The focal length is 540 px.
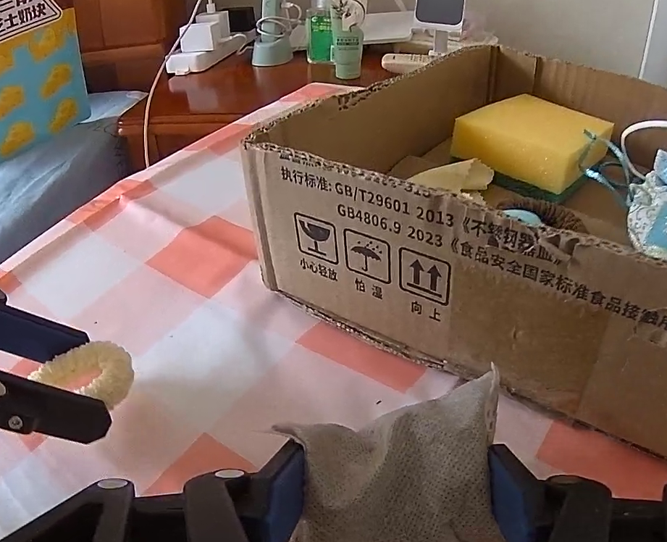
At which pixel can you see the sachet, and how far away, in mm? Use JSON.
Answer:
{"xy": [397, 483], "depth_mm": 126}

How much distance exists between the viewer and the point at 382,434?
0.135 metres

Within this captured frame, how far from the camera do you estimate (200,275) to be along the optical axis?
0.271 m

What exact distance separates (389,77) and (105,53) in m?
0.460

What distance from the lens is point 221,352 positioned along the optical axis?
0.228m

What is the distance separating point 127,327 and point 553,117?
0.268m

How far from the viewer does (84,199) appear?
0.624 m

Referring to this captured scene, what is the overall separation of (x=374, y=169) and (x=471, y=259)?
13.5cm

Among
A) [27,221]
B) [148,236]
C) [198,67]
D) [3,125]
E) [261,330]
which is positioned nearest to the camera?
[261,330]

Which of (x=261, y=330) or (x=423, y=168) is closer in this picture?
(x=261, y=330)

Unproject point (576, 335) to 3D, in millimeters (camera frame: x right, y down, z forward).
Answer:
(77, 19, 158)

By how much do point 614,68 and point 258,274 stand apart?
0.848 meters

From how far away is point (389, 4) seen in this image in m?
0.840

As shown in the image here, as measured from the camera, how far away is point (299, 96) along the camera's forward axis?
1.575ft

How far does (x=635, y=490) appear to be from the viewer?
0.516 feet

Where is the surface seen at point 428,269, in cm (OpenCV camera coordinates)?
(3.2, -0.1, 18.4)

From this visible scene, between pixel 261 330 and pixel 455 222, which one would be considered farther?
pixel 261 330

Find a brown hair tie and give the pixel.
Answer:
[552,215]

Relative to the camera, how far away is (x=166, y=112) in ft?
2.091
